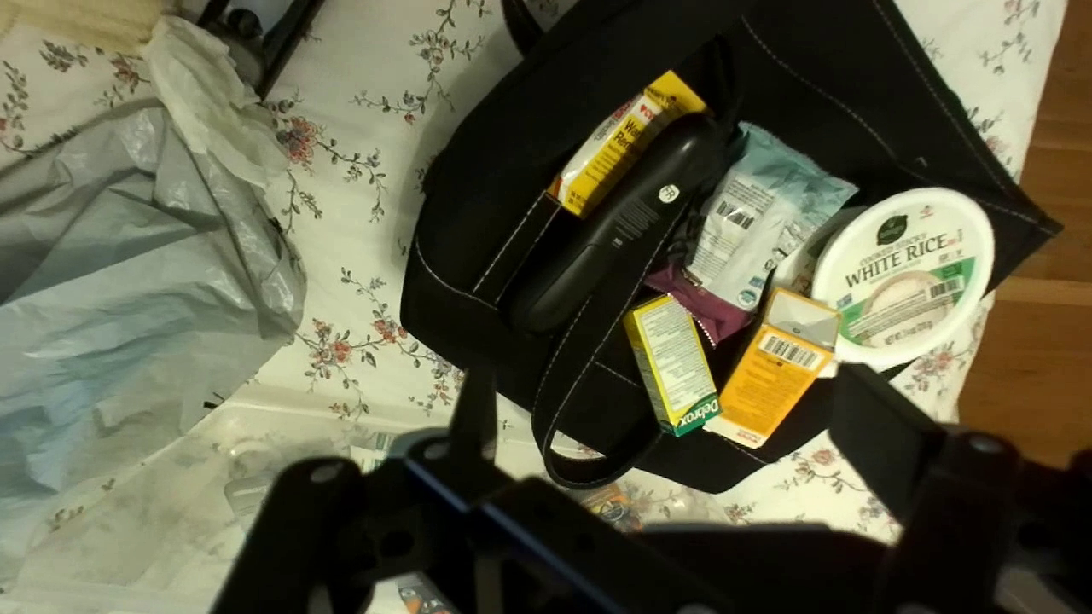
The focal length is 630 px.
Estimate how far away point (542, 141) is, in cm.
38.1
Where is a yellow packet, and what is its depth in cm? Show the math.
Location: (627, 149)
Edges: (558, 202), (687, 87)
Span in pixels = √((687 − 558)² + (202 − 87)²) = 173 px
Physical span ≈ 11.9 cm
Distance = focal length × physical span / span in pixels = 630 × 11.9 / 173 = 43.3 cm
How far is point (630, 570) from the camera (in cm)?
7.7
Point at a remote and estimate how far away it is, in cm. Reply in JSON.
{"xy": [618, 227], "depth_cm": 40.9}
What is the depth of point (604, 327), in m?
0.456
